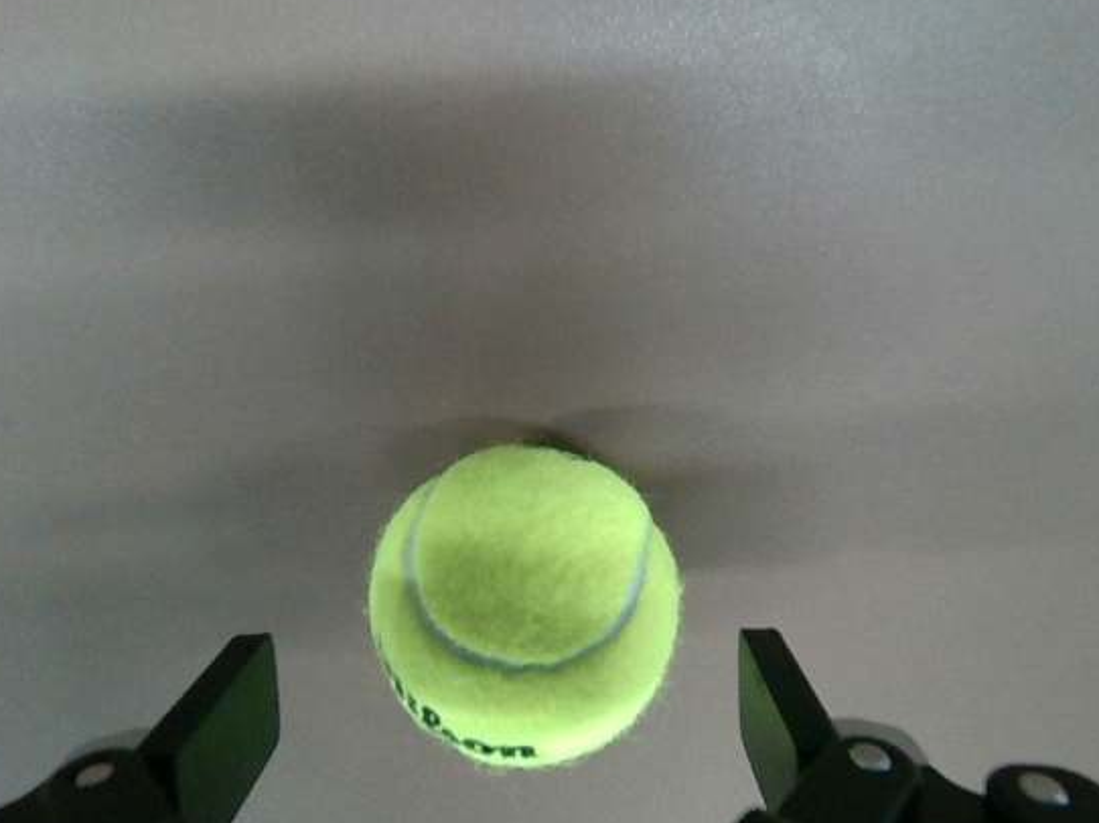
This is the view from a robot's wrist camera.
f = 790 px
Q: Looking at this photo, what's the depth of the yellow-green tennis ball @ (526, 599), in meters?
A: Roughly 0.148 meters
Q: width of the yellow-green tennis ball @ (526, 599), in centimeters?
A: Roughly 6.1 centimeters
